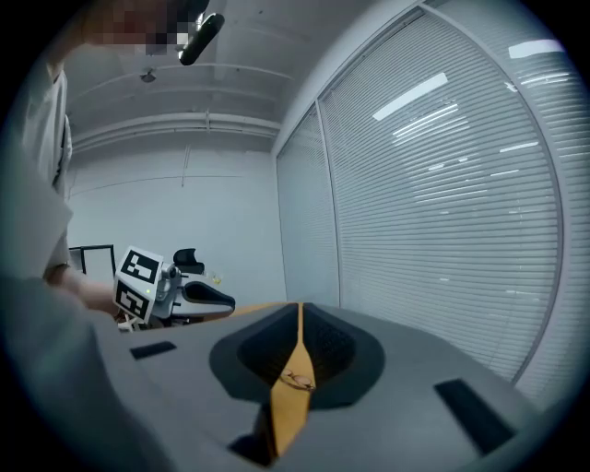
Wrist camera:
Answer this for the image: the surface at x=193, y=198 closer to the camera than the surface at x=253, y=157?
Yes
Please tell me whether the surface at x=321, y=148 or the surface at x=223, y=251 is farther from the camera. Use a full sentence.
Out of the surface at x=321, y=148 and the surface at x=223, y=251, the one further from the camera is the surface at x=223, y=251.
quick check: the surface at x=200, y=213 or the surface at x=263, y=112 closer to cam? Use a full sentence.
From the camera's viewpoint, the closer of the surface at x=200, y=213 and the surface at x=263, y=112 is the surface at x=200, y=213.
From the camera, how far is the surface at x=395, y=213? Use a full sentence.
The estimated depth of the surface at x=395, y=213 from the camera is 0.57 m.
